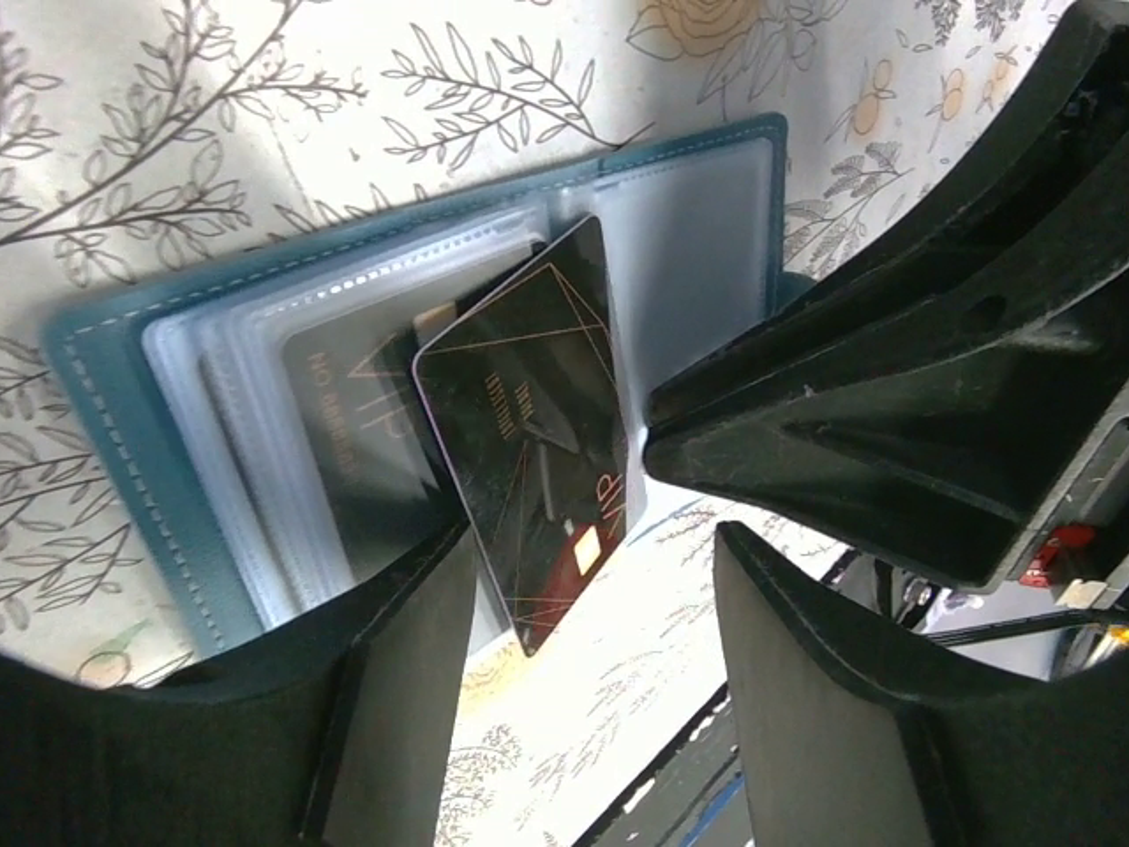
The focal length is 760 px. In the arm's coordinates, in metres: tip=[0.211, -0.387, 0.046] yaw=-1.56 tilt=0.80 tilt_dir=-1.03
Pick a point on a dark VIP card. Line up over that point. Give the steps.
Dark VIP card: at (517, 366)
Spot straight below the gripper: (541, 490)
Gap right in the image ≈ -0.004 m
Gap up in the image ≈ 0.030 m
Image right, in the arm's axes = (cos(yaw), sin(yaw)) = (cos(-1.56), sin(-1.56)) = (0.011, -1.000)
Image up, in the arm's axes = (-sin(yaw), cos(yaw)) = (1.000, 0.011)
Move = gap right × image right + gap up × image up = -0.004 × (0.011, -1.000) + 0.030 × (1.000, 0.011) = (0.030, 0.004) m
Target = tip + move = (0.211, -0.387) + (0.030, 0.004) = (0.241, -0.383) m
Length of the move = √(0.030² + 0.004²) = 0.030 m
Lined up to begin with (within 0.02 m)? 0.030 ≥ 0.02, so no
